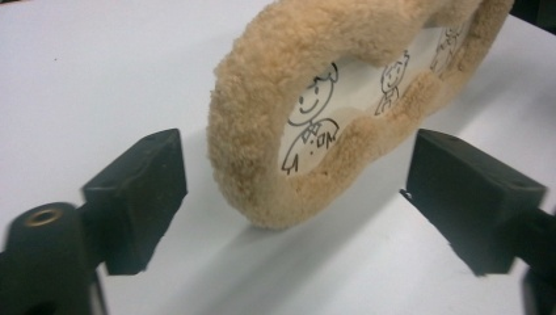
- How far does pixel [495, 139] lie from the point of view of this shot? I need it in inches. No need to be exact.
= 11
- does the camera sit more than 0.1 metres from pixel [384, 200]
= Yes
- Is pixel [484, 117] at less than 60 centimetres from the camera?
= Yes
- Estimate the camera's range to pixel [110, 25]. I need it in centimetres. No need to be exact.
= 30
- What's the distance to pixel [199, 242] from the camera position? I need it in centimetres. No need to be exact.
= 17
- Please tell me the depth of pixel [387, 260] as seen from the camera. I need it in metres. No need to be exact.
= 0.18
